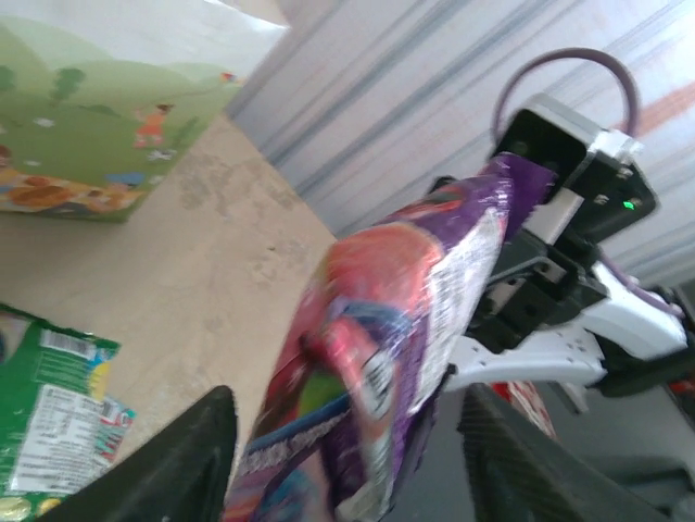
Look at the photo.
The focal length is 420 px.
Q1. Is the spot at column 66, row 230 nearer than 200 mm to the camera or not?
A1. No

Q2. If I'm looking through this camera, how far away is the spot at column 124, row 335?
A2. 382 mm

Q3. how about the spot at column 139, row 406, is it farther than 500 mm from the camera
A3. No

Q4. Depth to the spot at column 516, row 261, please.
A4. 212 mm

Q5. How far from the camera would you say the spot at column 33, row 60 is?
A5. 228 mm

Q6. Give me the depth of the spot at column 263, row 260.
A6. 575 mm

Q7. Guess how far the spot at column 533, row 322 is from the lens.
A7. 236 mm

